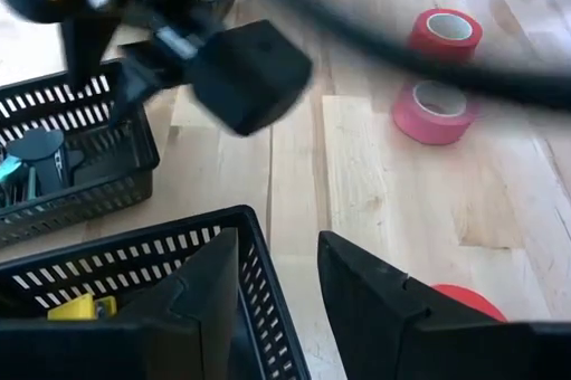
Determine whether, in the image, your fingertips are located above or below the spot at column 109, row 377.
above
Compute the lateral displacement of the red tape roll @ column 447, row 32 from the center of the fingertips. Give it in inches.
7.3 inches right
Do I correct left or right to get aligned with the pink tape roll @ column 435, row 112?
right
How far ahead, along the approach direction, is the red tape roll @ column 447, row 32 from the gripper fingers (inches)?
11.2 inches
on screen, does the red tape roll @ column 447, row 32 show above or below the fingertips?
above
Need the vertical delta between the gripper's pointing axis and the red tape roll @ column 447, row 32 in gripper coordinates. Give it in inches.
2.9 inches up
